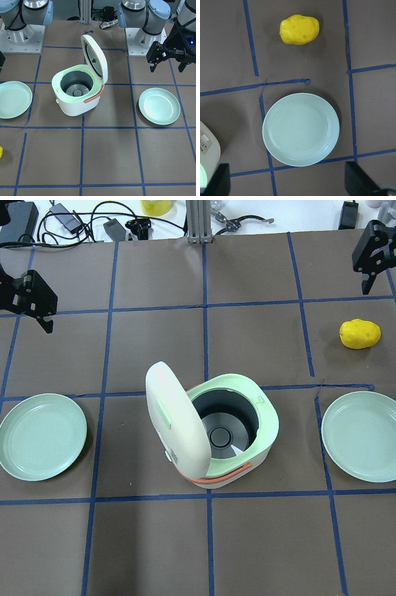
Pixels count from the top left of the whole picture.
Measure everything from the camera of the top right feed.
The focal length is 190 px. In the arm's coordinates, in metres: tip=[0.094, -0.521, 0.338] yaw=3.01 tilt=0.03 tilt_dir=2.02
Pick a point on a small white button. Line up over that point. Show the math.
Small white button: pixel (205, 137)
Going straight down, the gripper lands at: (275, 105)
Gap right in the picture ≈ -0.159 m
Gap up in the picture ≈ -0.060 m
Picture right, in the arm's axes = (cos(yaw), sin(yaw)) = (cos(3.01), sin(3.01)) = (-0.991, 0.131)
Picture up, in the arm's axes = (-sin(yaw), cos(yaw)) = (-0.131, -0.991)
Move = gap right × picture right + gap up × picture up = -0.159 × (-0.991, 0.131) + (-0.060) × (-0.131, -0.991) = (0.165, 0.039) m
New position = tip + move = (0.094, -0.521) + (0.165, 0.039) = (0.259, -0.482) m
Length of the move = √(0.165² + 0.039²) = 0.170 m
Lined up before the move (within 0.02 m)? 0.170 ≥ 0.02, so no
